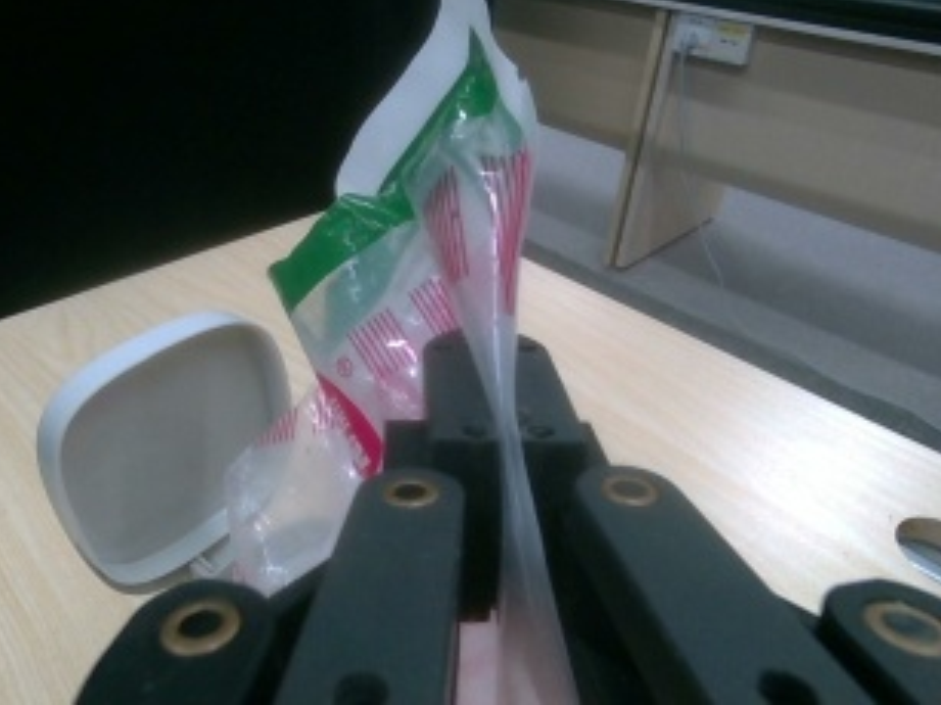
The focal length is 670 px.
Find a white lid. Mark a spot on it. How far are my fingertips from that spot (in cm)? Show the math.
Where the fingertips would meet: at (467, 389), depth ~ 11.2 cm
White lid: at (157, 415), depth ~ 18.5 cm
Ahead = object depth - fingertip depth = 18.5 - 11.2 = 7.3 cm
Right of the fingertips ~ -8.0 cm
Down from the fingertips ~ 1.3 cm
Distance = sqrt(ahead**2 + right**2 + down**2) = sqrt(7.3**2 + (-8.0)**2 + 1.3**2) = 10.9 cm
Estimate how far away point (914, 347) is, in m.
1.684
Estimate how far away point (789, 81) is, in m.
1.411
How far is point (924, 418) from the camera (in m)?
1.478
